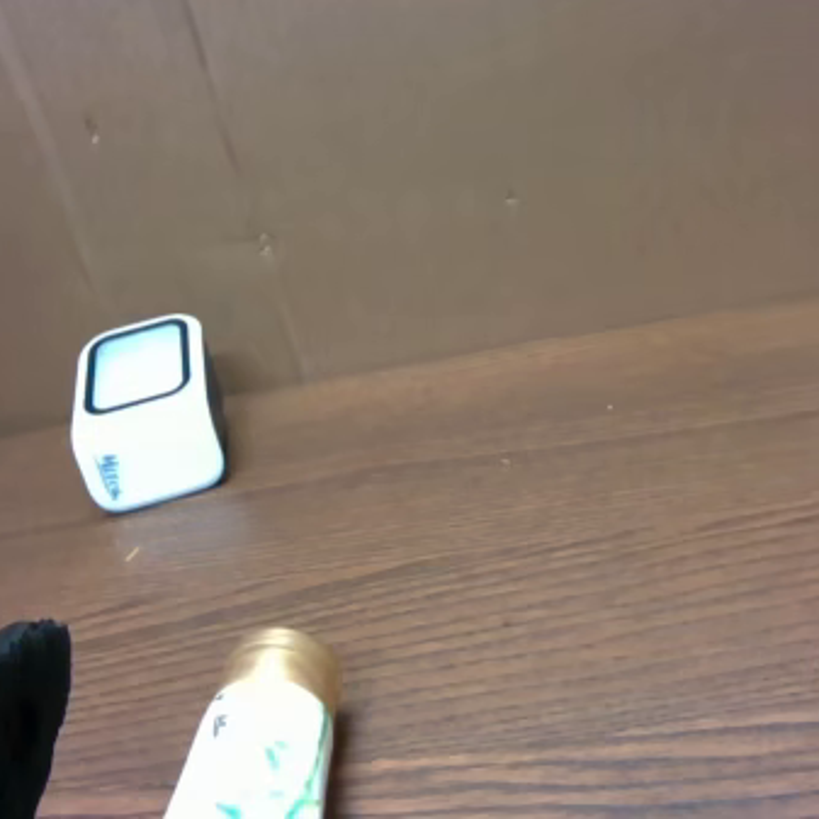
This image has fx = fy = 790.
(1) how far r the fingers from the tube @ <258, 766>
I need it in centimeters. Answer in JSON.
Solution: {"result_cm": 20.5}
